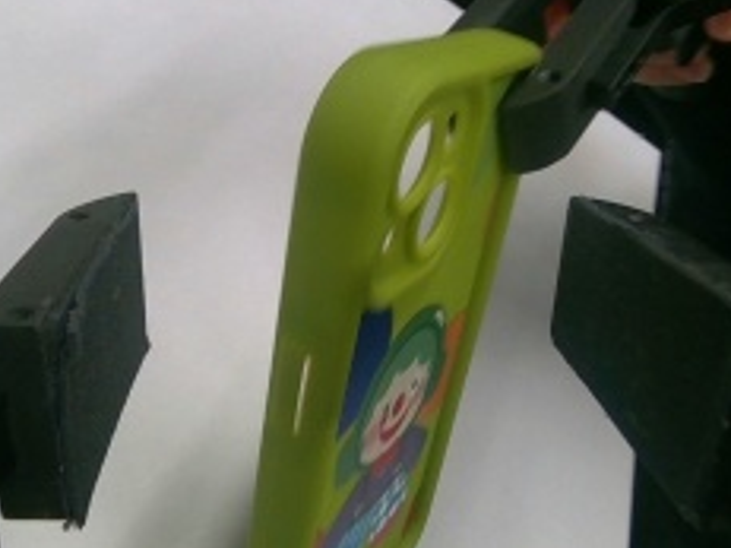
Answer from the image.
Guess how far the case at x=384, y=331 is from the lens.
13.0cm
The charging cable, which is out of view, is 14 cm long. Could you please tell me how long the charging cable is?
The charging cable is 14 cm long.
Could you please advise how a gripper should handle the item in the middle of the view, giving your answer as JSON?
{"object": "green phone case", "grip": "close the jaws gently on its two sides", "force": "light", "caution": "avoid squeezing hard enough to bend it, and wait for the other gripper to let go before pulling away"}
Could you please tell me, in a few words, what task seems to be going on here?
Handing over or grasping a phone case
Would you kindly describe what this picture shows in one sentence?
A lime-green phone case printed with a cartoon clown-like face is held at its top by a dark gripper, with two more dark gripper jaws on either side of it and a pale surface behind.
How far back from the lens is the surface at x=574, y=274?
11.0cm
